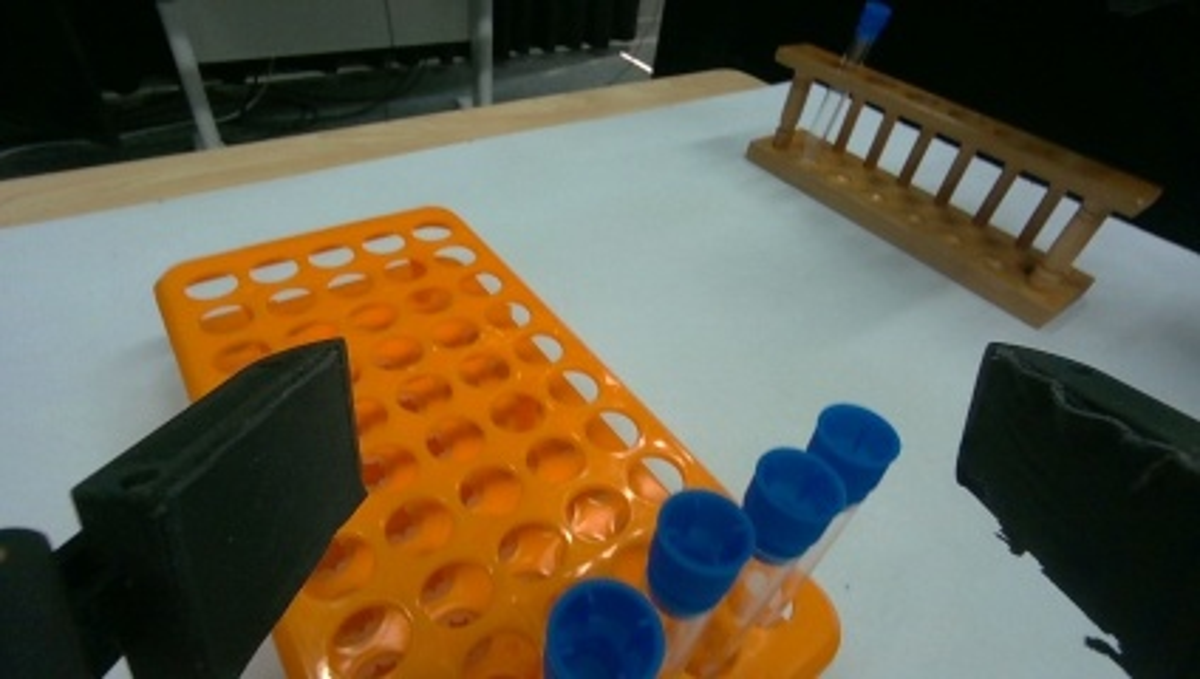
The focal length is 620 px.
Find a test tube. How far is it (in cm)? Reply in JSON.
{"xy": [793, 502], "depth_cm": 11.1}
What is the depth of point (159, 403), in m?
0.247
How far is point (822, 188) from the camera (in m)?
0.445
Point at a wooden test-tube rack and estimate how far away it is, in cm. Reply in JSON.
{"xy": [1025, 278], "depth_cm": 37.6}
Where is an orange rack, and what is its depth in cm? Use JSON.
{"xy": [527, 465], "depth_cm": 19.0}
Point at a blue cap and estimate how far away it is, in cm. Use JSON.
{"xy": [703, 544], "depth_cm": 10.2}
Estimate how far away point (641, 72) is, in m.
2.474
